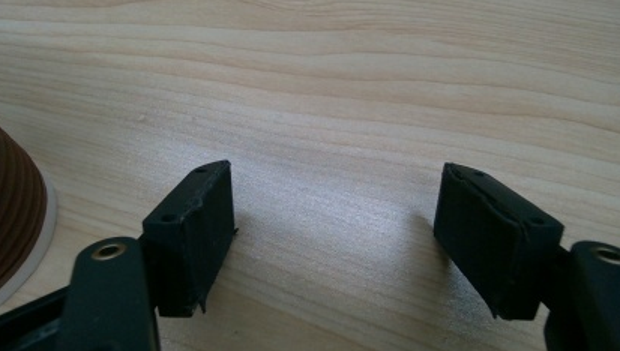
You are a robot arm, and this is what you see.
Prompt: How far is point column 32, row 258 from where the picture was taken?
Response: 0.098 meters.

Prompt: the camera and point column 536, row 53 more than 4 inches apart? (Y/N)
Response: Y.

